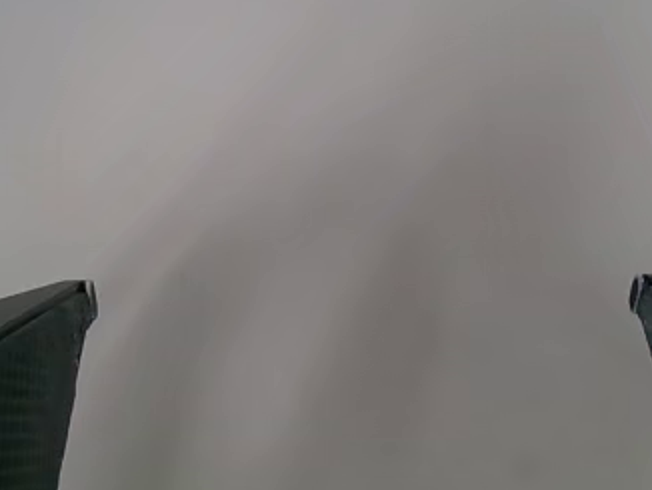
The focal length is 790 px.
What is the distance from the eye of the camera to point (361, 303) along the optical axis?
0.523ft

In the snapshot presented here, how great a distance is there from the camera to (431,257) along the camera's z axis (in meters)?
0.167

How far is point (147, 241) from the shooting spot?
170 millimetres

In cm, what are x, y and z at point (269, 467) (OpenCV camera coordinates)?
(-1.0, 3.8, 13.4)

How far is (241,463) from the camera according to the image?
0.134 meters

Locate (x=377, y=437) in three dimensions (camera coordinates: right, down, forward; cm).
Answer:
(0.9, 3.4, 13.8)

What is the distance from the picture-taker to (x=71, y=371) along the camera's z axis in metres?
0.095

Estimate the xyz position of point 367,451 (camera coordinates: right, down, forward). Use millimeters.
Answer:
(7, 36, 136)

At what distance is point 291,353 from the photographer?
15.1 centimetres

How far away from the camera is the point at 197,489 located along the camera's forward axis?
0.427 ft

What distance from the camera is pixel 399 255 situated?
0.168m

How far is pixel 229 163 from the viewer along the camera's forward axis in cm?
18.8
